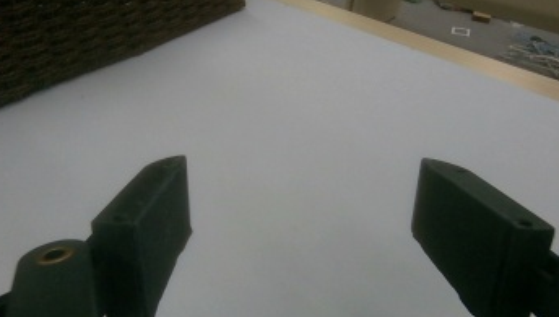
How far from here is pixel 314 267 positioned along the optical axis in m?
0.216

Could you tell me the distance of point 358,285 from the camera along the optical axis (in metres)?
0.209

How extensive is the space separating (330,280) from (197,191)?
11.1 centimetres

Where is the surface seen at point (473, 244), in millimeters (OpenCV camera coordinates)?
(43, 19, 80)

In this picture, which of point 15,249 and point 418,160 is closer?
point 15,249

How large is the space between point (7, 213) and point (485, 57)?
54.8 centimetres

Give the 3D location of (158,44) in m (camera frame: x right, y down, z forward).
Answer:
(-0.143, -0.134, 0.410)

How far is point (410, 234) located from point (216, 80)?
236mm

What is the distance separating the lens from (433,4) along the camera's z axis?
97.50 inches

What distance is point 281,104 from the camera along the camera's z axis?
0.337m

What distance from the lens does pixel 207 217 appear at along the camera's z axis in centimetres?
23.9

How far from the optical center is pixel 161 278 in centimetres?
8.1

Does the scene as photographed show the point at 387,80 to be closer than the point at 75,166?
No

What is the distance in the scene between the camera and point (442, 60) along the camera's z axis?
0.416 metres

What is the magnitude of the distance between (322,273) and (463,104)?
243mm

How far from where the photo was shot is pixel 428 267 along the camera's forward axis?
0.724 ft

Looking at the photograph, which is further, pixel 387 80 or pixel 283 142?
pixel 387 80

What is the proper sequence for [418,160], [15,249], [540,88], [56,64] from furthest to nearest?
[540,88], [56,64], [418,160], [15,249]

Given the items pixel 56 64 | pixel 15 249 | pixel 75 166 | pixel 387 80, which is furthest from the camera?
pixel 387 80

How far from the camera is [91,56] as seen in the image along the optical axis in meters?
0.353

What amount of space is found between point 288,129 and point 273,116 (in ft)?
0.072

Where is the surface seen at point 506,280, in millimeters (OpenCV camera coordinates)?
(46, 25, 73)

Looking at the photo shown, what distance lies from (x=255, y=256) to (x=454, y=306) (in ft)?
0.385
